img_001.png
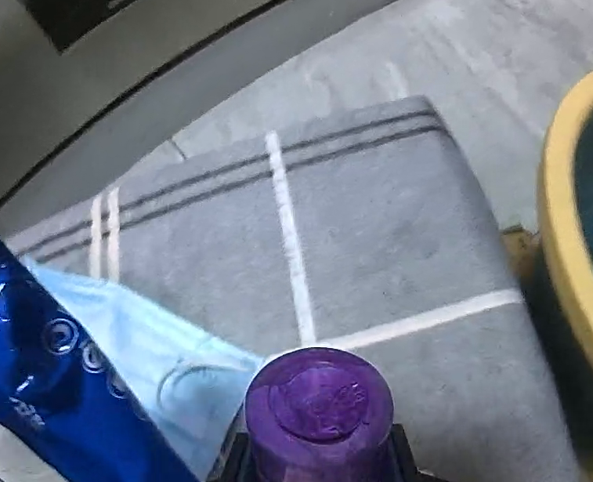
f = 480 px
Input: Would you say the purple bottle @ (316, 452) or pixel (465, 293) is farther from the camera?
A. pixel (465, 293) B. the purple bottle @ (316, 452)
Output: A
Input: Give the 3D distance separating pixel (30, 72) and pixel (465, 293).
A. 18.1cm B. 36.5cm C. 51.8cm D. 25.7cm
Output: C
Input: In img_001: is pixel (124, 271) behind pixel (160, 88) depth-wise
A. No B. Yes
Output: A
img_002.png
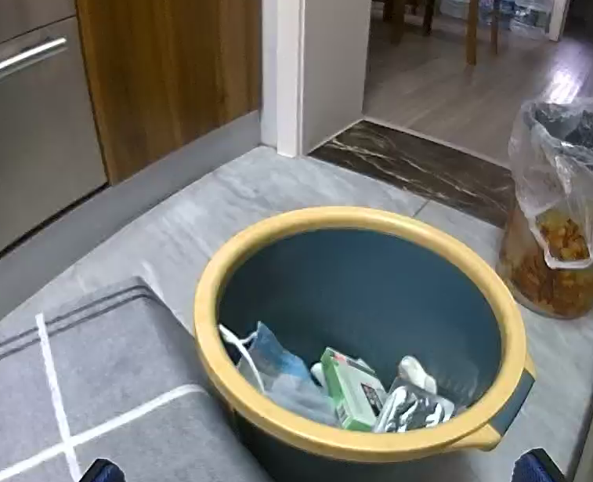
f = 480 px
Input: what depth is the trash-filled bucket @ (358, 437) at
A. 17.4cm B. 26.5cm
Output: B
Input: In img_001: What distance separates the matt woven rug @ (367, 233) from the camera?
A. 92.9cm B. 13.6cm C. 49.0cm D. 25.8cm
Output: D
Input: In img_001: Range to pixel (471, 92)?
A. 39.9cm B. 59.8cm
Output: B
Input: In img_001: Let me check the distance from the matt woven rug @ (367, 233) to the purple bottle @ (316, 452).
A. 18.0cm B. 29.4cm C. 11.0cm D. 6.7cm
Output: A
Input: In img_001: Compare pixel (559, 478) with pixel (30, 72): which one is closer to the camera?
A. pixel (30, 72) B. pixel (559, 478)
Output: B
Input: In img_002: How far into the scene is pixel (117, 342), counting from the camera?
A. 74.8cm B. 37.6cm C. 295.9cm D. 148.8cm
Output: B
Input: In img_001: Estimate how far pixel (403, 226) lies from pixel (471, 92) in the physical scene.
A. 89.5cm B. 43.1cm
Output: B
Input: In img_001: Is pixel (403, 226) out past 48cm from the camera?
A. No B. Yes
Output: A
